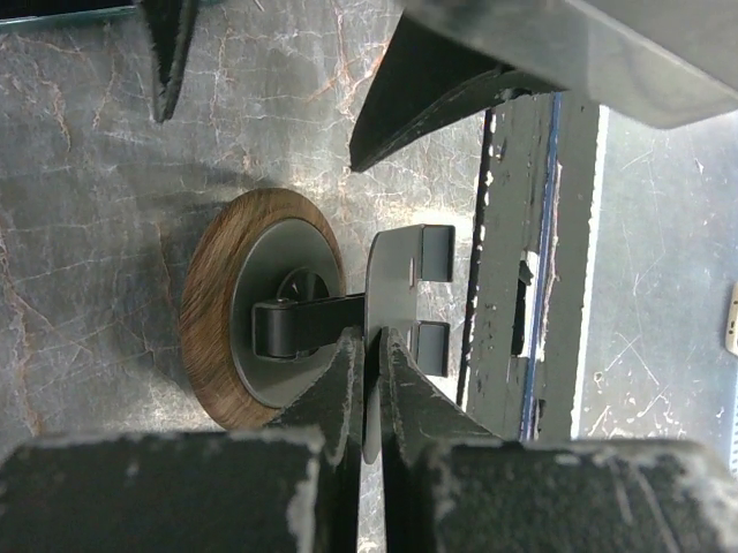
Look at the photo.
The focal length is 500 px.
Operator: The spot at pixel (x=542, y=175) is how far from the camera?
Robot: 33 cm
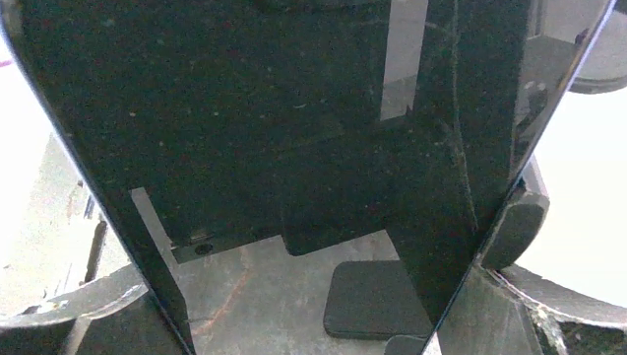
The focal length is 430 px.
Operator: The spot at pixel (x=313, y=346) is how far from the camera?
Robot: 11 cm
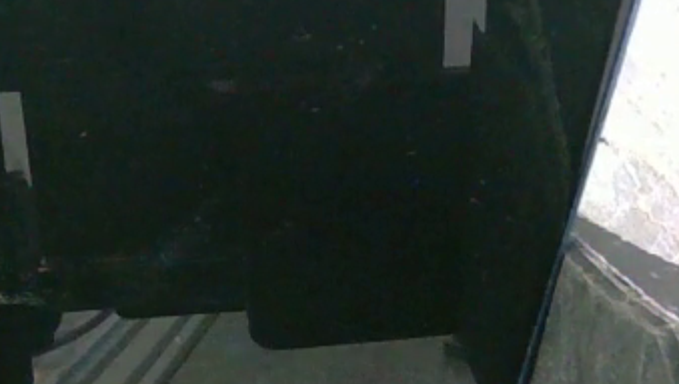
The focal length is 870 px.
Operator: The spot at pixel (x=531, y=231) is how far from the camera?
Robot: 10 cm
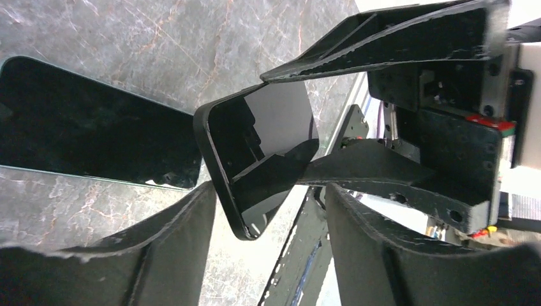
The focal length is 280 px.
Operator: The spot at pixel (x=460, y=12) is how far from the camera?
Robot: 11 cm
